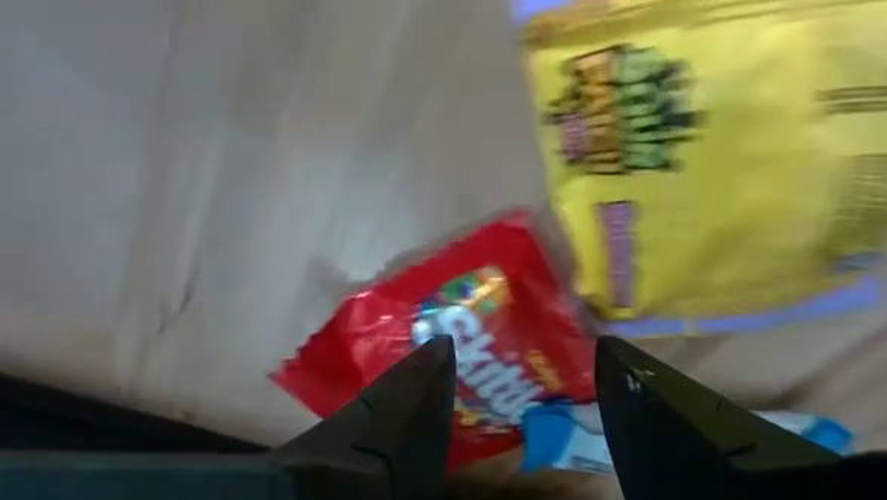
Is the yellow packet seen at (709, 166) left or right of the gripper, and by how much? Report lengths in m.
right 0.03 metres
Suppose you drive the end effector forward by 0.02 metres. Would you still come up short of the red candy packet seen at (518, 310)?
no
How far must I push the gripper forward so the fingertips line up with the blue-and-white bar seen at (569, 438)? Report lengths in m.
0.02 metres
How should I move — left/right, up/down — so the gripper aims at the blue-and-white bar seen at (569, 438)? Report lengths in m.
right 0.01 metres, down 0.04 metres
Let me know the depth of the yellow packet seen at (709, 166). Report lengths in m.
0.08 metres
